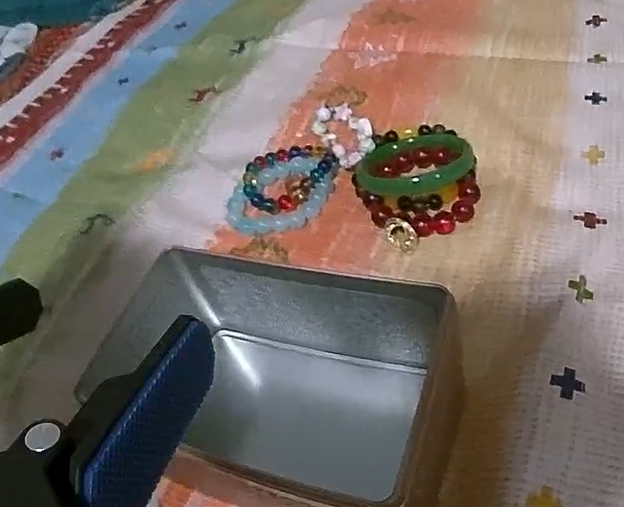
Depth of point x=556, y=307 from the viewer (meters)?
Roughly 0.250 m
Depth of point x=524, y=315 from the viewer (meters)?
Roughly 0.255 m
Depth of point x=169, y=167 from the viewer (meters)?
Roughly 0.414 m
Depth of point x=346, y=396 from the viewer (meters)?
Roughly 0.258 m
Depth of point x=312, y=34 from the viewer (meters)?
Roughly 0.495 m
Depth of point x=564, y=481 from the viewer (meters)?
Roughly 0.191 m
